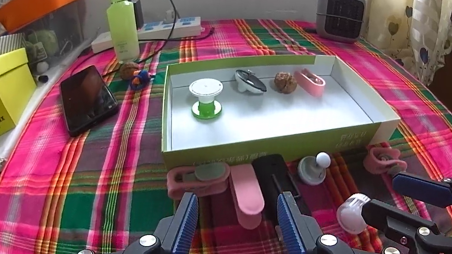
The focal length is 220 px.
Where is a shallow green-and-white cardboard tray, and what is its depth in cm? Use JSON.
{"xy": [273, 145], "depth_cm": 17.1}
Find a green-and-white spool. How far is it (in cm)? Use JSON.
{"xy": [206, 99], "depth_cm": 22.0}
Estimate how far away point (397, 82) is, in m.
0.326
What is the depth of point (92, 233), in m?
0.140
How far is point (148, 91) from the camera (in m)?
0.268
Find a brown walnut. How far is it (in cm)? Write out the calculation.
Pixel: (285, 82)
Endpoints: (279, 72), (290, 93)
Apparent size = √((290 − 279)² + (93 − 72)²) = 24 px
Actual size ≈ 2.8 cm
Distance = focal length × actual size ÷ apparent size = 220 × 2.8 ÷ 24 = 25.7 cm
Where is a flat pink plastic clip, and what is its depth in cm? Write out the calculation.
Pixel: (247, 194)
Endpoints: (240, 165), (254, 228)
Apparent size = √((254 − 240)² + (228 − 165)²) = 65 px
Actual size ≈ 4.8 cm
Distance = focal length × actual size ÷ apparent size = 220 × 4.8 ÷ 65 = 16.2 cm
